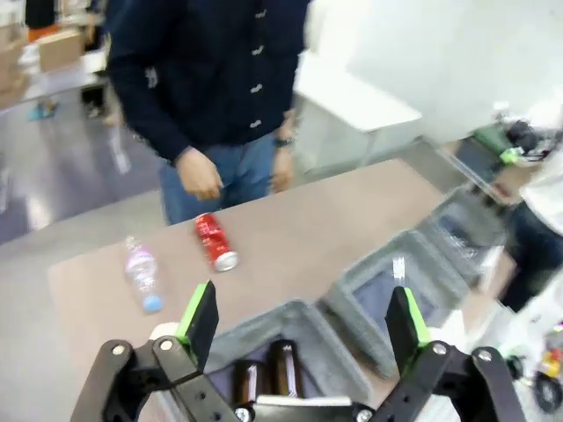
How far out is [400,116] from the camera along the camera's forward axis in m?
1.549

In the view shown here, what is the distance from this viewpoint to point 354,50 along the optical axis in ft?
6.792

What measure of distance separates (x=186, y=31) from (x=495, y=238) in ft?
3.354

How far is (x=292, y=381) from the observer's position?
45.5cm

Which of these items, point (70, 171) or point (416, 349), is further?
point (70, 171)

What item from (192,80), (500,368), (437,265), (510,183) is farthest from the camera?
(510,183)

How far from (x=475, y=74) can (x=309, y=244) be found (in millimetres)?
3237

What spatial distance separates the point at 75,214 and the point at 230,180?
1.402 m

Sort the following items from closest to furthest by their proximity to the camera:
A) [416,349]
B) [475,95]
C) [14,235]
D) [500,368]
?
[500,368], [416,349], [14,235], [475,95]

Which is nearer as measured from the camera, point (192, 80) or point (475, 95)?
point (192, 80)

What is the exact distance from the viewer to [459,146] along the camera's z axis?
5.622ft

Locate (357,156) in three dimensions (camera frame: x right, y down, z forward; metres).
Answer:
(0.661, -0.519, 2.700)

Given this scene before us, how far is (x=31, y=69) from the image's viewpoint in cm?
126.2

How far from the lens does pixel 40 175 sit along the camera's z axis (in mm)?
1867

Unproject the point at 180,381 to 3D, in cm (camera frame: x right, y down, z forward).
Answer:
(-3.0, 4.9, 8.2)

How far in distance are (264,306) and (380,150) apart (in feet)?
8.753

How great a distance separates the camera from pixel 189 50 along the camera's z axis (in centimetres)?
55.3

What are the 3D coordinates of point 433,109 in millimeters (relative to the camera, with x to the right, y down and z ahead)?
(1764, -1236, 3292)

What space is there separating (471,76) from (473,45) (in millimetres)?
361

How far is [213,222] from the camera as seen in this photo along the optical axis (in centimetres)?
68.0

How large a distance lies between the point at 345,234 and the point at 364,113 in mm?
853

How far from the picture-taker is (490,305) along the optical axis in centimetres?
71.9

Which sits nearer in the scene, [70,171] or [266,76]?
[266,76]
